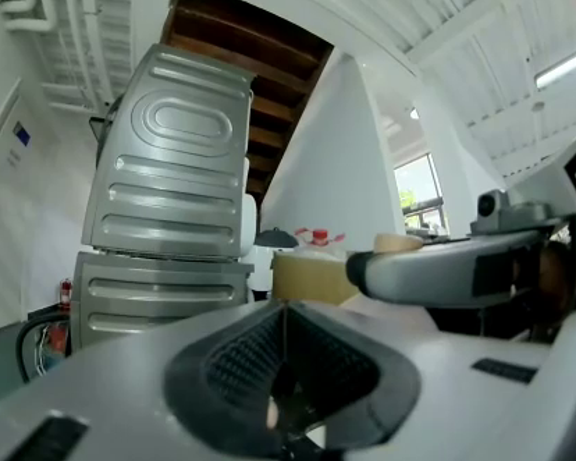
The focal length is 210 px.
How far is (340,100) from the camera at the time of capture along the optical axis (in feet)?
4.724

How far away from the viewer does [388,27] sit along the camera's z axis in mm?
1157

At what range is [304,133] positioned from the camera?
1883 millimetres

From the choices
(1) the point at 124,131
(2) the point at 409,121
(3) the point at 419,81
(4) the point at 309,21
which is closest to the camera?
(1) the point at 124,131

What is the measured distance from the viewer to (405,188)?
4330 millimetres

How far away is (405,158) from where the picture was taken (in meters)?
3.682

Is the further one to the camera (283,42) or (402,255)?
(283,42)

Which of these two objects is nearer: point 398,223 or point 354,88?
point 398,223

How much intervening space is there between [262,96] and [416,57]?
1455 mm

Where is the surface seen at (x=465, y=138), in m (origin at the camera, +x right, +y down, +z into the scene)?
(2.978, -1.429, 2.665)

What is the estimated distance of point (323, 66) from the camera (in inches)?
54.06

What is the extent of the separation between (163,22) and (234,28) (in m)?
0.502

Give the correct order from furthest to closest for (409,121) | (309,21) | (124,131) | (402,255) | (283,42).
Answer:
1. (409,121)
2. (283,42)
3. (309,21)
4. (124,131)
5. (402,255)

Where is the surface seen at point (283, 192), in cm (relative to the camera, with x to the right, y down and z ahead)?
(-5.2, -39.7, 219.9)

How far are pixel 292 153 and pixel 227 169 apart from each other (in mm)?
1512

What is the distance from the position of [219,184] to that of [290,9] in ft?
4.207

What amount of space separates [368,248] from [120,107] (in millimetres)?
1352

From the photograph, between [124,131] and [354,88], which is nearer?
[124,131]

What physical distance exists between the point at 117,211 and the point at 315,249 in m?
0.694

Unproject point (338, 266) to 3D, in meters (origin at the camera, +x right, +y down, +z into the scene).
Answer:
(0.152, 0.111, 0.628)

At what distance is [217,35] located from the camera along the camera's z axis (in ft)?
3.487

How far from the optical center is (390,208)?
1088mm

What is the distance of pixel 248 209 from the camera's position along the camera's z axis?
73.4cm
